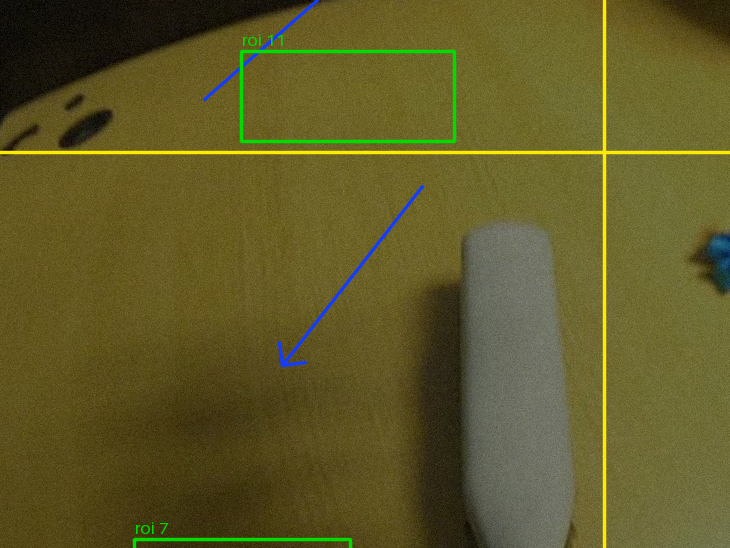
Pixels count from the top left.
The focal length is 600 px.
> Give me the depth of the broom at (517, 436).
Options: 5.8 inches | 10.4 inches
5.8 inches
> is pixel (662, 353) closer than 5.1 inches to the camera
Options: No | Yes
No
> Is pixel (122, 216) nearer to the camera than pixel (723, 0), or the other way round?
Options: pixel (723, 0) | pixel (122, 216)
pixel (122, 216)
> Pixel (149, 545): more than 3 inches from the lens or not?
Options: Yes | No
Yes
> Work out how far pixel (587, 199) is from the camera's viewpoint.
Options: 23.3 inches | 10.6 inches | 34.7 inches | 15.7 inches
10.6 inches
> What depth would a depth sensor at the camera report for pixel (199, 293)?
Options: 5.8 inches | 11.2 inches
11.2 inches
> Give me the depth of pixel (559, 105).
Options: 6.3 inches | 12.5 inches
12.5 inches
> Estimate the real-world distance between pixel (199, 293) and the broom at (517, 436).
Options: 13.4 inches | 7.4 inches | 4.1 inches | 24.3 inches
7.4 inches
